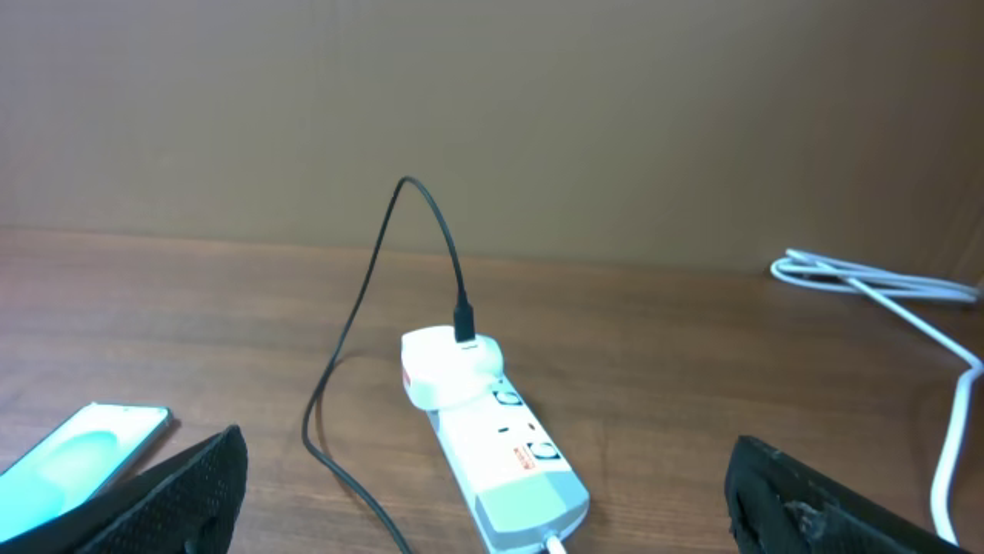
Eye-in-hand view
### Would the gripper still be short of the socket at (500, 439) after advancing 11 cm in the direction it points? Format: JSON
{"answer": true}

